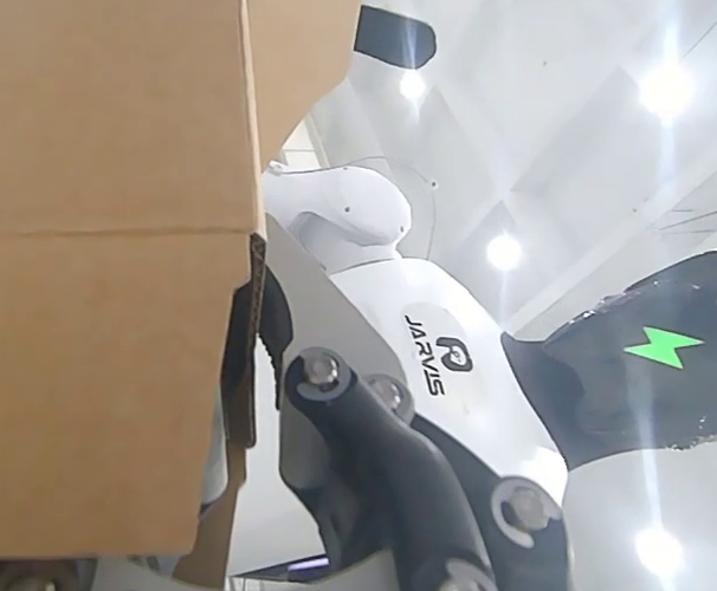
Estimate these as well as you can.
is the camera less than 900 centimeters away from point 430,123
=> Yes
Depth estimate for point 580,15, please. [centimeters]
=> 456
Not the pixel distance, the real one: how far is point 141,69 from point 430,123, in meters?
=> 5.82
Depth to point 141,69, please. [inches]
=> 3
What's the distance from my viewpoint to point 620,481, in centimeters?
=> 443
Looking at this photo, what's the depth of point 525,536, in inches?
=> 3
